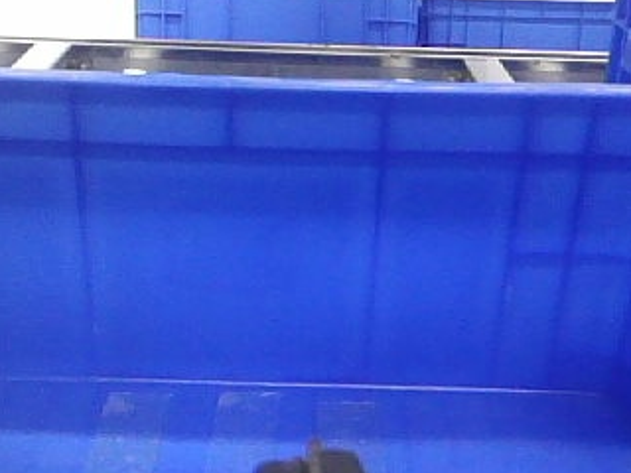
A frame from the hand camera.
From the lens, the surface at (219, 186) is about 44 centimeters away.
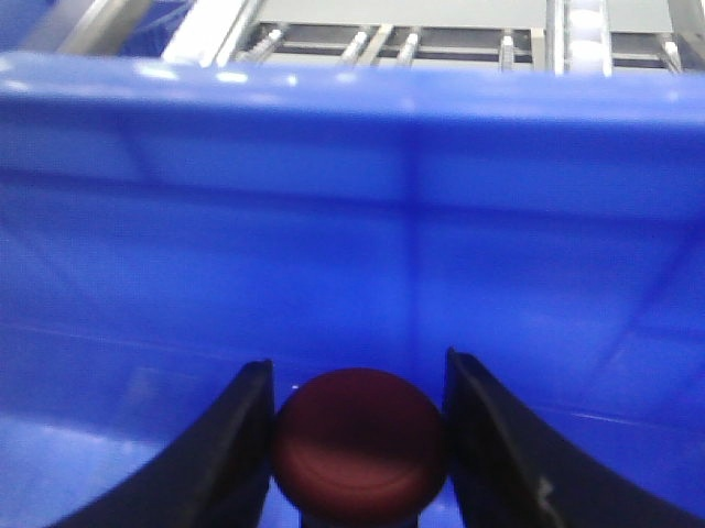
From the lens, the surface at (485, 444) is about 9 centimeters away.
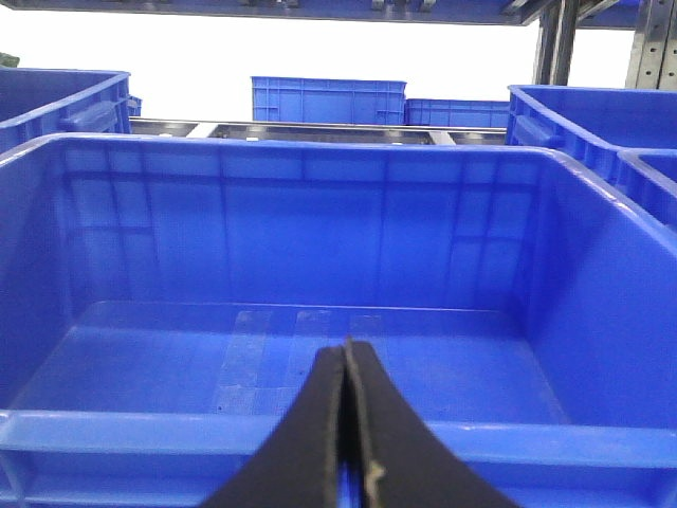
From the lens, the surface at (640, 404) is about 30 centimeters away.
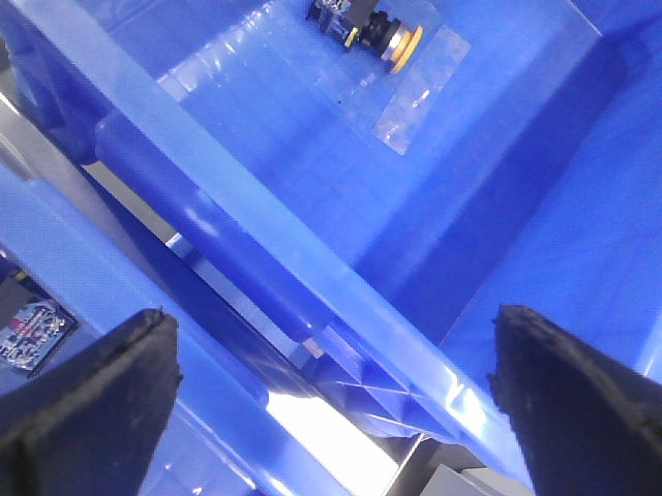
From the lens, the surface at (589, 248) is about 30 centimeters away.
